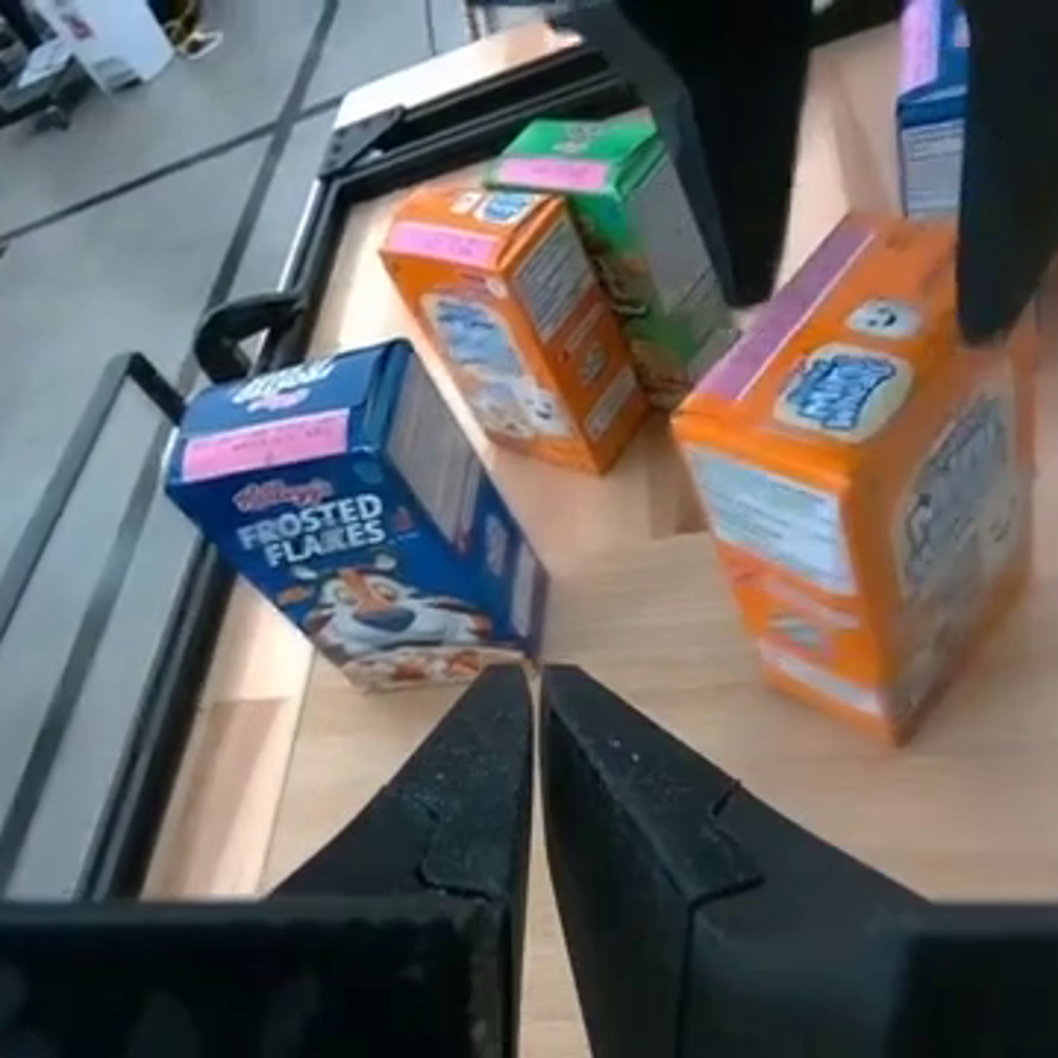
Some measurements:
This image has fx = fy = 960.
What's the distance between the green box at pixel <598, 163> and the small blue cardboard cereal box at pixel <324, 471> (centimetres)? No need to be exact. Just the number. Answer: 18
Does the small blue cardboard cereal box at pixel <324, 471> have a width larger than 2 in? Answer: Yes.
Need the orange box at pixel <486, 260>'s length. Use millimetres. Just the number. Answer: 135
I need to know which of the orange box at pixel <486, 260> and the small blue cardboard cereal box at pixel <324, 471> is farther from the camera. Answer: orange box
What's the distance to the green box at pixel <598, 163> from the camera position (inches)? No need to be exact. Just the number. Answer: 14
